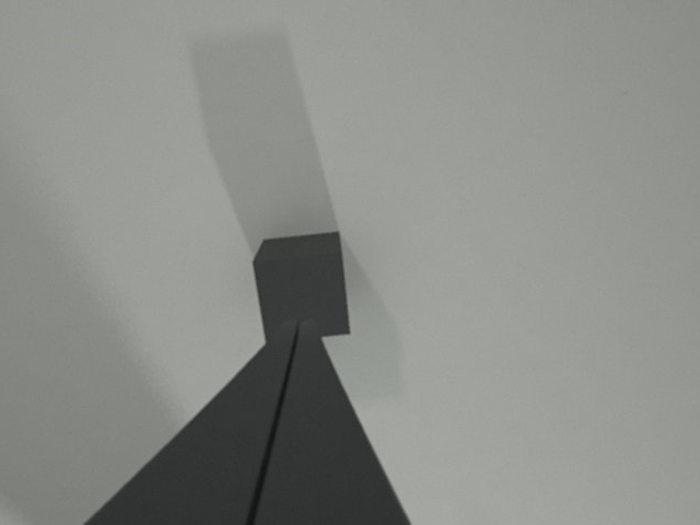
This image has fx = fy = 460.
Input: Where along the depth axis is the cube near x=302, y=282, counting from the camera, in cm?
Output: The cube near x=302, y=282 sits about 18 centimeters away.
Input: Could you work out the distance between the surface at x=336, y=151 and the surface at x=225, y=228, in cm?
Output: I get 6 centimeters.
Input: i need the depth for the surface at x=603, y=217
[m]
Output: 0.21 meters or so.
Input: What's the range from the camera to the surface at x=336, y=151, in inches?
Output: Looks like 8 inches.
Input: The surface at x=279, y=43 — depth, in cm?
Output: Looks like 18 centimeters.
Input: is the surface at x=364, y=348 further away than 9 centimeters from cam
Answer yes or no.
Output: Yes
